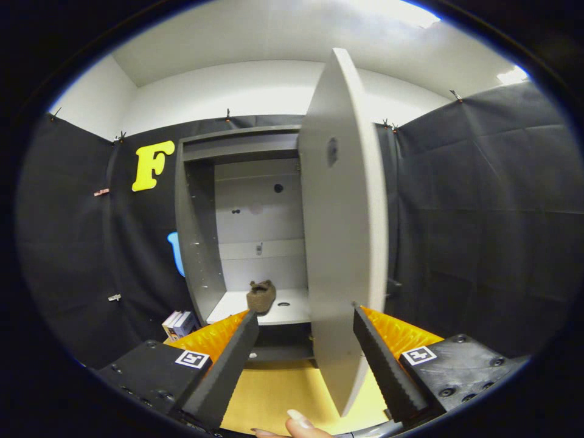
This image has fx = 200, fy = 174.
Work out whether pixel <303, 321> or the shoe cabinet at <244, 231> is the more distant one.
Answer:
the shoe cabinet at <244, 231>
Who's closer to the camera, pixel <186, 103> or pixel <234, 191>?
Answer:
pixel <234, 191>
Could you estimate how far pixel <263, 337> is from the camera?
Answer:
0.630 m
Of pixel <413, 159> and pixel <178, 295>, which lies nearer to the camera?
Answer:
pixel <178, 295>
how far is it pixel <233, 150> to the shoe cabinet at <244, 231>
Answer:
0.401 m
